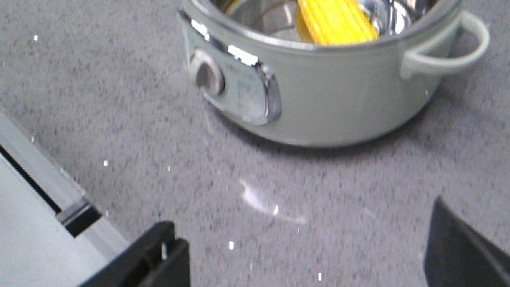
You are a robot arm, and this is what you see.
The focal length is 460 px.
> hmm, the bright yellow corn cob near (334, 19)... left of my hand or right?
(A) left
(B) right
B
> sideways move needed to align with the pot near (293, 91)?
6 mm left
> How far forward along the gripper's axis does the pot near (293, 91) sit relative to the gripper's fingertips?
(A) 108 mm
(B) 227 mm
B
